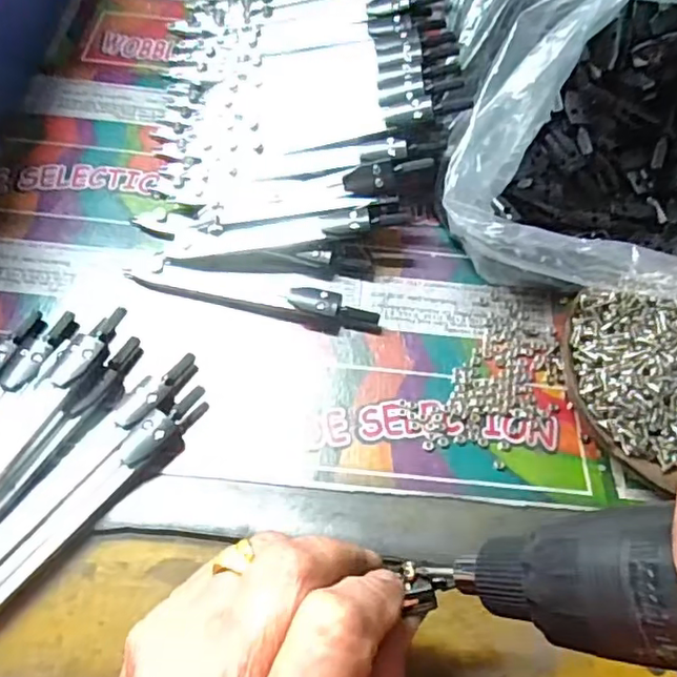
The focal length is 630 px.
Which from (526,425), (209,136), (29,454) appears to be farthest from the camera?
(209,136)

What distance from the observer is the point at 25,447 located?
0.750 ft

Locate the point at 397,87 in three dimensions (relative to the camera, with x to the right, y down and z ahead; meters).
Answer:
(0.028, -0.120, 0.299)

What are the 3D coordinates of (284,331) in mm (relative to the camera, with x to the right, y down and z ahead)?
(-24, -3, 279)

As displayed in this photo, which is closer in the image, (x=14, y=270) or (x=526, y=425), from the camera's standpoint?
(x=526, y=425)

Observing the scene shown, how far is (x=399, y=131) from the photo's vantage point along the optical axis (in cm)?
29.1

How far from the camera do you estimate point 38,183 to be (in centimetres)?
31.1

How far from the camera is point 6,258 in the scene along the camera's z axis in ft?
0.941

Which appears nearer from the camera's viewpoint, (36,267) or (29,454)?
(29,454)

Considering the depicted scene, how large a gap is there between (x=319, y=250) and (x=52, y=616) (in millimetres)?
178

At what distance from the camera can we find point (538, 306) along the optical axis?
28.9 centimetres

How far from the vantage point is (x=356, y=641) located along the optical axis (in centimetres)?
14.4

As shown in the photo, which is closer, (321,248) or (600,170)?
(321,248)

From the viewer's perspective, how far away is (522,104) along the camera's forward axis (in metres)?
0.268

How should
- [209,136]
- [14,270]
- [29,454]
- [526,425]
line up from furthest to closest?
[209,136], [14,270], [526,425], [29,454]

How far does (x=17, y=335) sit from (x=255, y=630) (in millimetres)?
175

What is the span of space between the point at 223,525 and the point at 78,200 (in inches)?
7.15

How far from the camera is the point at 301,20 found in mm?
341

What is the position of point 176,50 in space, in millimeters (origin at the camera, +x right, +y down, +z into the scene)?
(-95, -168, 366)

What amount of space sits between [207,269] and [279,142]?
73 millimetres

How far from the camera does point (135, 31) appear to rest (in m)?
0.375

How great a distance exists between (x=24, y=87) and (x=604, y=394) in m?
0.325

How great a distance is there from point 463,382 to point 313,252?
0.089m
